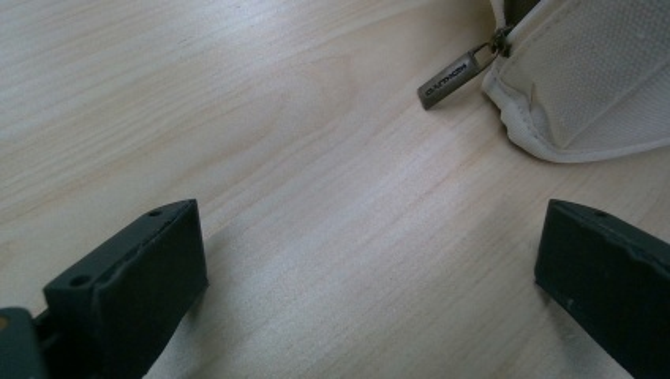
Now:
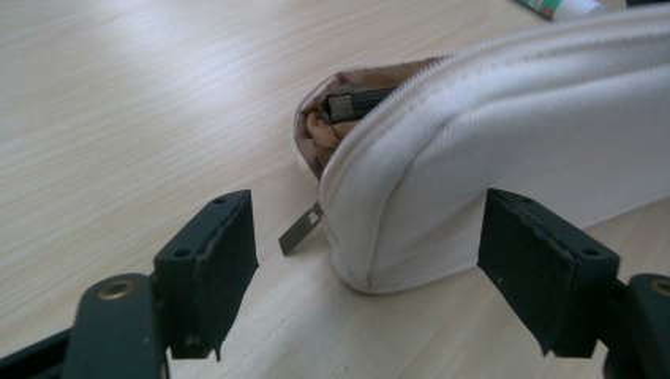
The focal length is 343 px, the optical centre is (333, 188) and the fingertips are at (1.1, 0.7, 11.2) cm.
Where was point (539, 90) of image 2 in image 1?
out of view
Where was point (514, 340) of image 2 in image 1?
out of view
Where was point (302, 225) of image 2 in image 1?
[462, 67]
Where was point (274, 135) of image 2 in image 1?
out of view
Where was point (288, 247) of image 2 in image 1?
[433, 98]
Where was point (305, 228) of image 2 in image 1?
[466, 72]
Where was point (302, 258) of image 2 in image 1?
[450, 114]
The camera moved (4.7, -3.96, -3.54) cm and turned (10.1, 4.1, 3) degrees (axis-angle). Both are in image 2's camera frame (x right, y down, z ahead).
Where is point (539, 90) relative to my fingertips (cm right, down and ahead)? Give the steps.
Match in image 1: out of view, so can't triangulate
Estimated depth ≈ 10.0 cm
Right of the camera = (x − centre x) × depth / focal length = (539 − 333) × 10.0 / 343 = 6.0 cm
Down from the camera = (y − centre y) × depth / focal length = (90 − 188) × 10.0 / 343 = -2.9 cm
From the fingertips = (right, down, depth) − fingertips = (6.0, -2.9, 10.0) − (1.1, 0.7, 11.2) = (4.9, -3.6, -1.2) cm
Between the fingers? no
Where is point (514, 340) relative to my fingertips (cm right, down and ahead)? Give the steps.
Match in image 1: out of view, so can't triangulate
Estimated depth ≈ 14.4 cm
Right of the camera = (x − centre x) × depth / focal length = (514 − 333) × 14.4 / 343 = 7.6 cm
Down from the camera = (y − centre y) × depth / focal length = (340 − 188) × 14.4 / 343 = 6.4 cm
From the fingertips = (right, down, depth) − fingertips = (7.6, 6.4, 14.4) − (1.1, 0.7, 11.2) = (6.5, 5.7, 3.2) cm
Between the fingers? no
